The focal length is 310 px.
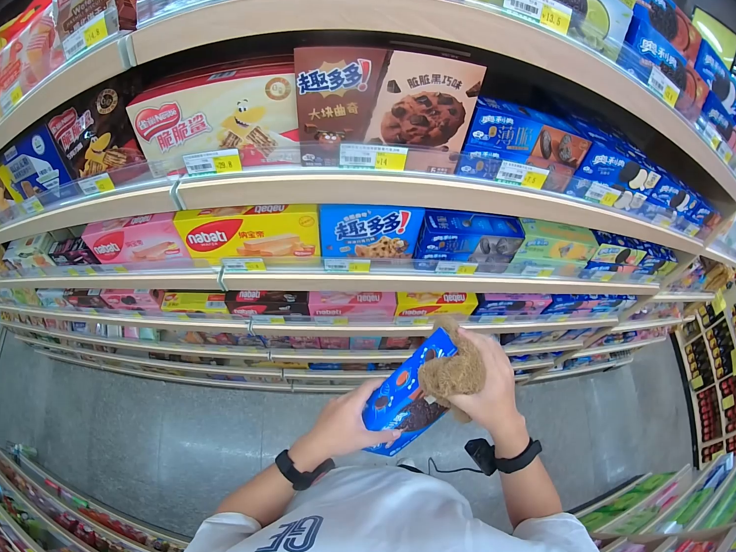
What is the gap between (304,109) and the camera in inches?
11.64

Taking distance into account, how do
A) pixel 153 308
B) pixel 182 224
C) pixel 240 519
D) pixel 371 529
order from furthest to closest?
pixel 153 308, pixel 182 224, pixel 240 519, pixel 371 529

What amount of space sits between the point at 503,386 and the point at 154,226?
59.4 cm

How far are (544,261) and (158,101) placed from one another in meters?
0.696

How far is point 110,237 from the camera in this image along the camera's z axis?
0.419m

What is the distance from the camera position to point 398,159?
1.132 feet

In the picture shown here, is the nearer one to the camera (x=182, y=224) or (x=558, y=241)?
(x=182, y=224)

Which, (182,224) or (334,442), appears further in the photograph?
(182,224)

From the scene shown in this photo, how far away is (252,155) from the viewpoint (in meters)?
0.347

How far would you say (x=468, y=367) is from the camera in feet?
1.015

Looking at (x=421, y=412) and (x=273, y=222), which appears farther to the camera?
(x=273, y=222)

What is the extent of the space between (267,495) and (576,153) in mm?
620

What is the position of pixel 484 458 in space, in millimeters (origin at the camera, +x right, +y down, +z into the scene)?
(167, 258, 356)

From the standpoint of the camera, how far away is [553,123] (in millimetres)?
305

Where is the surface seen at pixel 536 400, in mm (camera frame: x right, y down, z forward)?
(977, 708, 1463)

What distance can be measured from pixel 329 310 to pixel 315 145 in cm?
41.3

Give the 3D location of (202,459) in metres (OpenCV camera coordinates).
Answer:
(-0.769, 0.831, 1.064)

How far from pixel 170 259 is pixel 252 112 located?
1.140 ft

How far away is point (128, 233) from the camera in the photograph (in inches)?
16.80

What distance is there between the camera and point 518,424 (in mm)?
332

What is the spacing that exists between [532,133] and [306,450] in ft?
1.639

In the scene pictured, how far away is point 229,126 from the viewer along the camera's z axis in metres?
0.307

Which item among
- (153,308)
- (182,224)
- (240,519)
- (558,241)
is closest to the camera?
(240,519)
